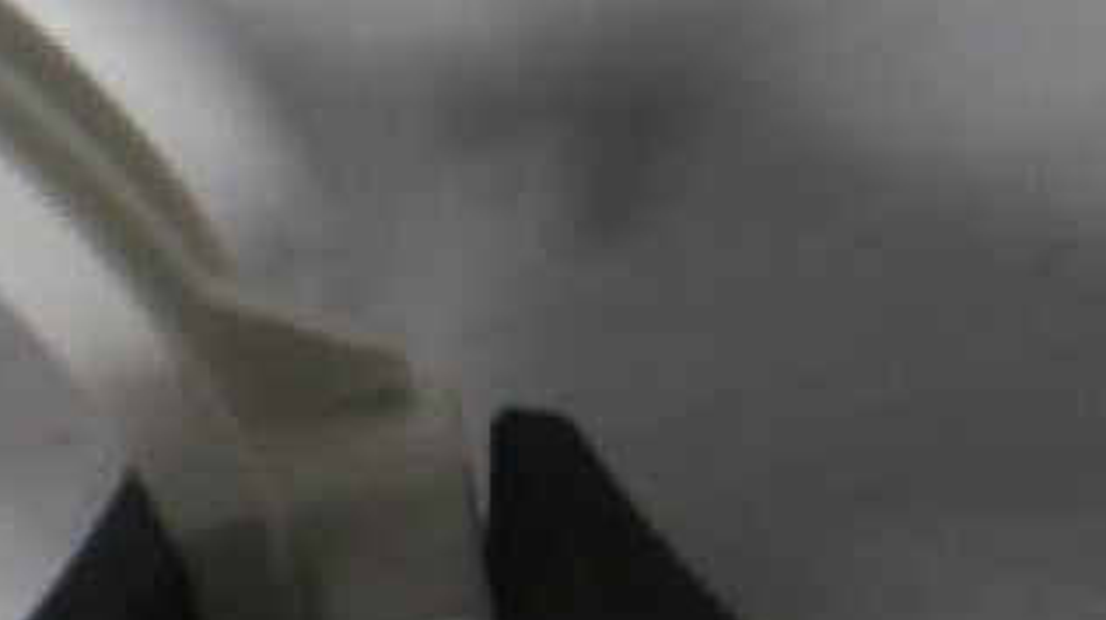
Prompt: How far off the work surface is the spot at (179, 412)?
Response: 4.2 cm

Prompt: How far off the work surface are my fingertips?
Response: 2.9 cm

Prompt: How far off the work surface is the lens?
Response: 13.0 cm

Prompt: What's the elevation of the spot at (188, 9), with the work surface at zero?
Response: 0.0 cm

